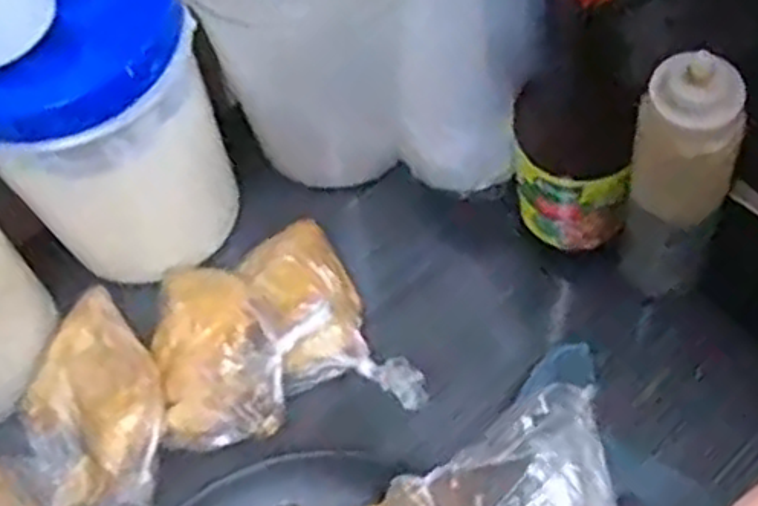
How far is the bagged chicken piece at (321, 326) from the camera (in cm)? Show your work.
Edges: (287, 227), (414, 411)
Actual size ≈ 16.1 cm
Size in the image = √((414 - 287)² + (411 - 227)²) = 224 px
Focal length ≈ 930 px
Depth = focal length · actual size / size in the image = 930 · 16.1 / 224 = 66.8 cm
